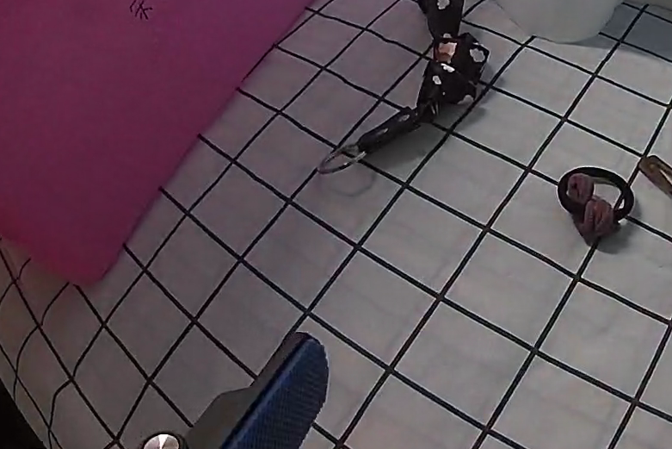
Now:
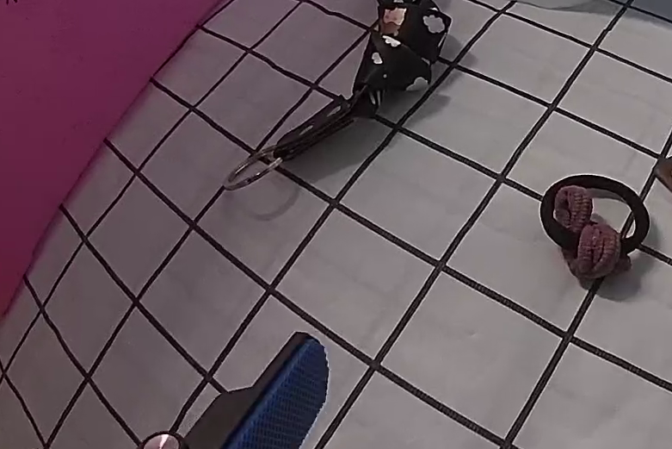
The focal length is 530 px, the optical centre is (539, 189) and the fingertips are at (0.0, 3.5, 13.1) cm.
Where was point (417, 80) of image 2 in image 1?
[465, 97]
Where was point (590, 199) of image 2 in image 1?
[592, 184]
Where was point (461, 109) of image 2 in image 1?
[496, 119]
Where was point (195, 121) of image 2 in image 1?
[283, 122]
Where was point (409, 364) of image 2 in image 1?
[466, 296]
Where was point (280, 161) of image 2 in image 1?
[364, 154]
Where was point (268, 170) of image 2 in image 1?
[353, 161]
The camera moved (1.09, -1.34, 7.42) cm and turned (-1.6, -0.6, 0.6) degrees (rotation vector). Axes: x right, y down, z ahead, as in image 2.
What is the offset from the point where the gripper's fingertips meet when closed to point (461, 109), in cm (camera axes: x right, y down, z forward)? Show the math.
Match in image 1: (496, 119)
Lens distortion: small
Without the rotation = (496, 119) rotated by (1.6, 0.6, -0.6) degrees = (501, 104)
Parallax in x = 501 - 461 = 40 px
Pixels from centre = 501 - 539 = -38 px
Depth = (focal length × move right - pixels from centre × move ahead) / parallax = (530 × 1.09 - (-38) × 7.42) / 40 = (577.7 - (-281.96)) / 40 = 859.66 / 40 = 21.5 cm
Right of the camera = (x - centre x) × depth / focal length = (461 - 539) × 21.5 / 530 = -3.2 cm
Down from the camera = (y - centre y) × depth / focal length = (109 - 189) × 21.5 / 530 = -3.2 cm
Offset = (right, down, depth) - fingertips = (-3.2, -3.2, 21.5) - (0.0, 3.5, 13.1) = (-3.2, -6.7, 8.4) cm
Is that point where the fingertips would close? no
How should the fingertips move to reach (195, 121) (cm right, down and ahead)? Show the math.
Match in image 1: (283, 122)
Lens distortion: too large to triangulate
Estimated depth ≈ 19.8 cm
Right of the camera ≈ -15.3 cm
Down from the camera ≈ -3.0 cm
Offset = (right, down, depth) - fingertips = (-15.3, -3.0, 19.8) - (0.0, 3.5, 13.1) = (-15.3, -6.5, 6.7) cm
Is that point where the fingertips would close? no
